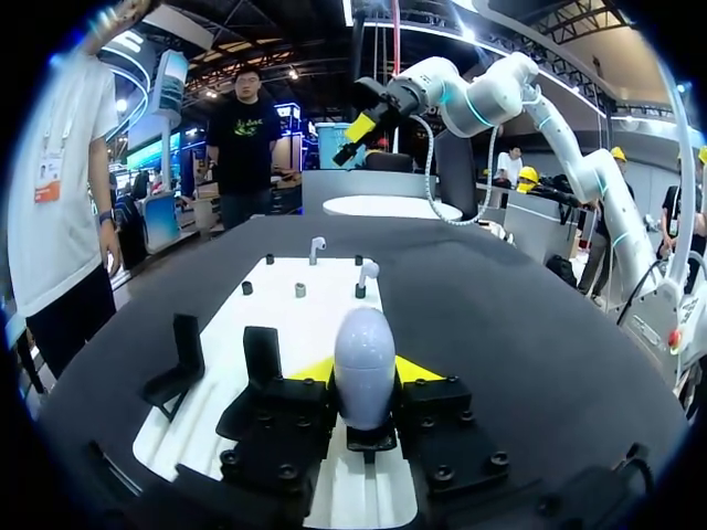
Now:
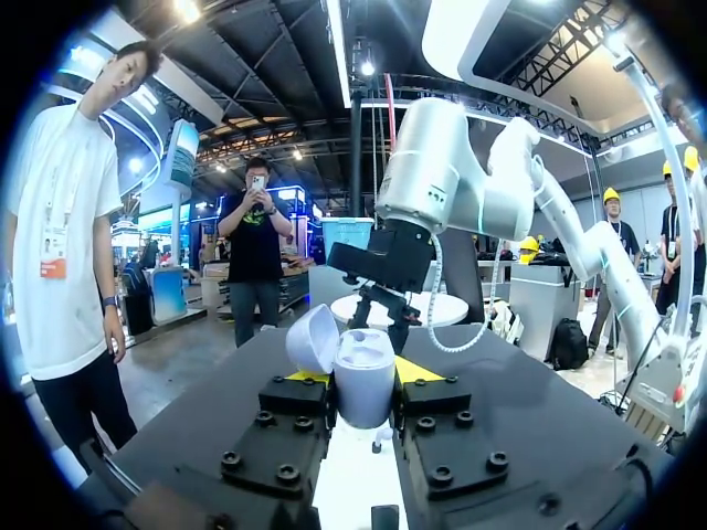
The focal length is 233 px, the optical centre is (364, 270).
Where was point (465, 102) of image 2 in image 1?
[477, 32]
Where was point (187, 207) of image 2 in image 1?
[177, 135]
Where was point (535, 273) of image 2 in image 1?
[532, 203]
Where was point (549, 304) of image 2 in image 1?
[543, 237]
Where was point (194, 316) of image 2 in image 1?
[188, 239]
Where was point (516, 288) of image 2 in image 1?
[511, 215]
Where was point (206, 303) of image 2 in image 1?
[199, 225]
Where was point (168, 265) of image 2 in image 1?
[159, 192]
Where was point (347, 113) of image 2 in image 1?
[348, 31]
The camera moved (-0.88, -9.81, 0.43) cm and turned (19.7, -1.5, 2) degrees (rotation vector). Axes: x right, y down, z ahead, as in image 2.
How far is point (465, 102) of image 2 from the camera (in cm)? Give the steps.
In image 1: (477, 32)
Lens distortion: too large to triangulate
Depth ~ 261.7 cm
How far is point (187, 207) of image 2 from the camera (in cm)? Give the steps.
In image 1: (177, 135)
Lens distortion: too large to triangulate
Depth ~ 483.4 cm
